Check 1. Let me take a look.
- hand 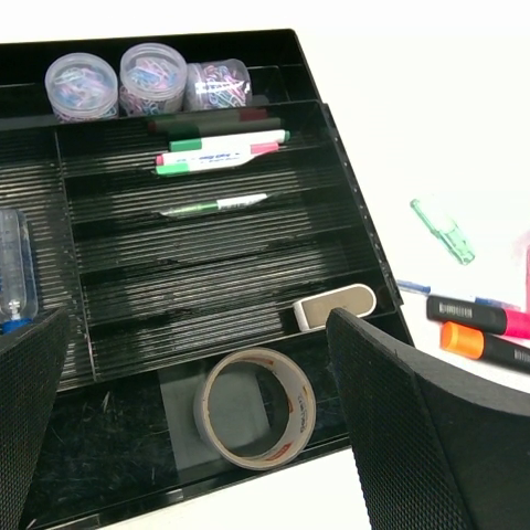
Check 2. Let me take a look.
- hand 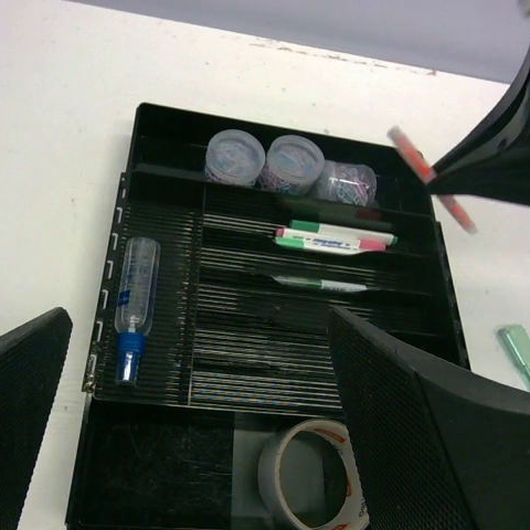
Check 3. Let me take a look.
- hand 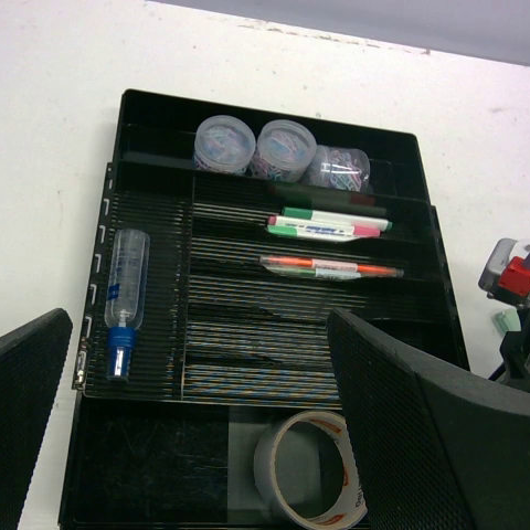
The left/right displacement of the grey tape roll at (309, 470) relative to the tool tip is 0.087 meters right.
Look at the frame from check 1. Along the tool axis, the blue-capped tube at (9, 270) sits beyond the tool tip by 0.136 meters.
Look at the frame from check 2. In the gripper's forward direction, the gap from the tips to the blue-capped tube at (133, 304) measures 0.143 meters.
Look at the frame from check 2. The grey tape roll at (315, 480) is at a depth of 0.362 meters.
